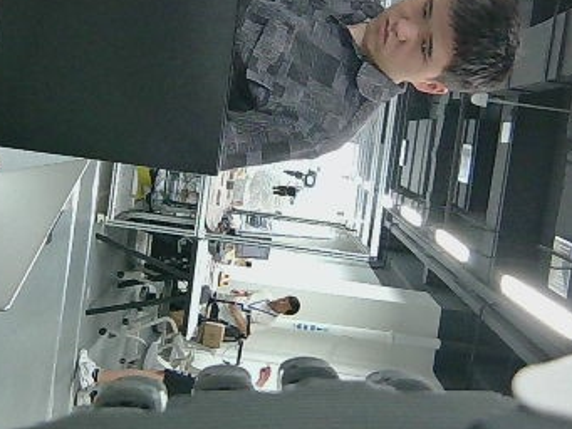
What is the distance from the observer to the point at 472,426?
0.084 meters

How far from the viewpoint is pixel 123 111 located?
77.8 centimetres

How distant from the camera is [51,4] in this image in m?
0.764

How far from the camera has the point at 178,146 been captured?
782 mm

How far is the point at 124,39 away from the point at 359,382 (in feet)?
2.291

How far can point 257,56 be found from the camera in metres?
1.191

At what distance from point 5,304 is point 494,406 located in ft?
2.528

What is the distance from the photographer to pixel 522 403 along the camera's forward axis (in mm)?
81

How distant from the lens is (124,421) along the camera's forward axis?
0.304ft

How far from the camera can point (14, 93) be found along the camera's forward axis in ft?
2.568

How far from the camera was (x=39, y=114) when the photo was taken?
0.785 metres

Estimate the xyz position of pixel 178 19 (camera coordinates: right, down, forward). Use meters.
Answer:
(-0.106, -0.194, 0.760)

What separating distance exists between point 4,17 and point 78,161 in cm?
24.4

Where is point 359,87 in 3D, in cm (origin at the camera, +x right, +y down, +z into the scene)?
(11.5, -19.8, 121.6)

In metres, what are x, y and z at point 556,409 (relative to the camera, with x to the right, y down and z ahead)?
(0.028, 0.020, 0.083)
